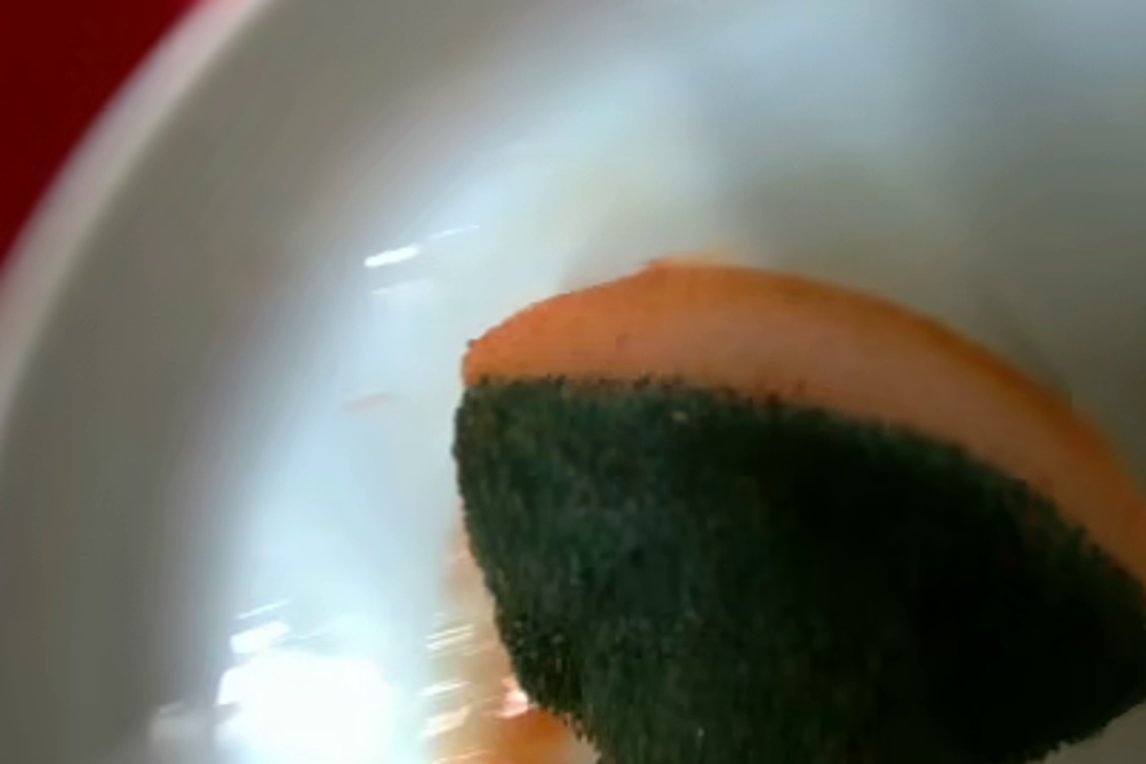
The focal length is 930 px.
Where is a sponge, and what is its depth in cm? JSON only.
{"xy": [816, 543], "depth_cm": 6.9}
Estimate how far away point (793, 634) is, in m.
0.069
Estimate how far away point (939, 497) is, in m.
0.071
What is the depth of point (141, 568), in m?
0.091
